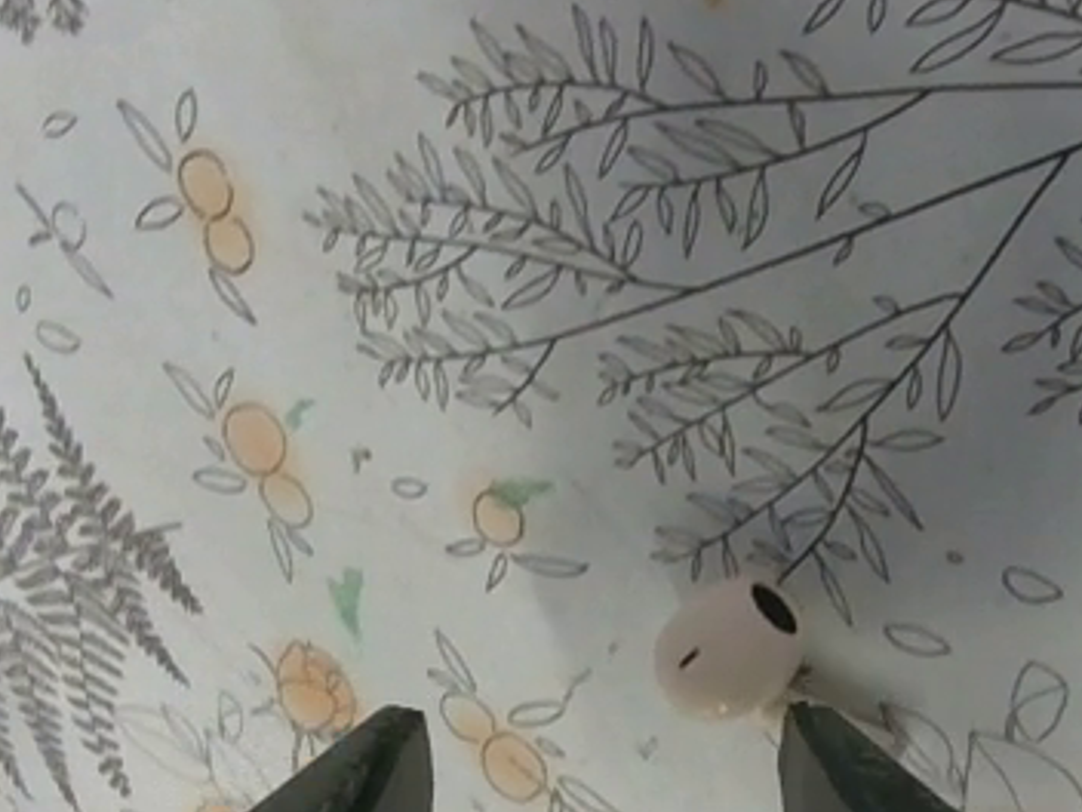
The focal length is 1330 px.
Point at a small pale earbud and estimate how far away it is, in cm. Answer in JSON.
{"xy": [730, 650], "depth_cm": 15.8}
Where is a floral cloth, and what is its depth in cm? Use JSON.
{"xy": [278, 250], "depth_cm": 17.4}
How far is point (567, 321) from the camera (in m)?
0.155
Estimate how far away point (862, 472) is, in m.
0.144
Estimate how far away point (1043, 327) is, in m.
0.126
